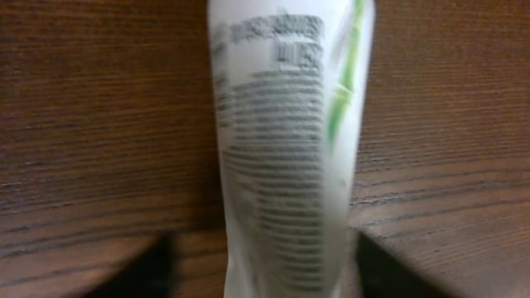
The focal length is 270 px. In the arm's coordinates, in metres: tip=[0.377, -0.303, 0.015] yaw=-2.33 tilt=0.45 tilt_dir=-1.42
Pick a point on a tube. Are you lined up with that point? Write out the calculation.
Tube: at (291, 45)
Spot straight below the gripper: (263, 244)
Offset right in the image ≈ -0.001 m
Offset up in the image ≈ 0.061 m
Image right, in the arm's axes = (cos(yaw), sin(yaw)) = (cos(-2.33), sin(-2.33)) = (-0.688, -0.725)
Image up, in the arm's axes = (-sin(yaw), cos(yaw)) = (0.725, -0.688)
Move = offset right × image right + offset up × image up = -0.001 × (-0.688, -0.725) + 0.061 × (0.725, -0.688) = (0.045, -0.041) m
Target = tip + move = (0.377, -0.303) + (0.045, -0.041) = (0.422, -0.344) m
Distance to move = √(0.045² + (-0.041)²) = 0.061 m
Lined up (within 0.02 m)? 0.061 ≥ 0.02, so no
